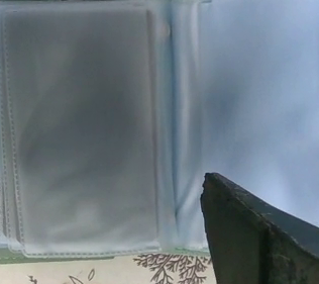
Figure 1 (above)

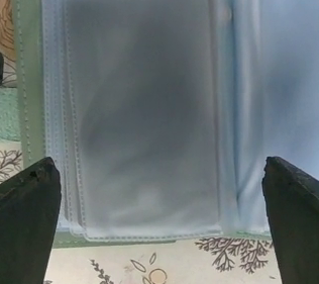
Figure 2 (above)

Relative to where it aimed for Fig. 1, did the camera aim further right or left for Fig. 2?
Left

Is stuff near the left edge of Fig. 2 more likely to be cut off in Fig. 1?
Yes

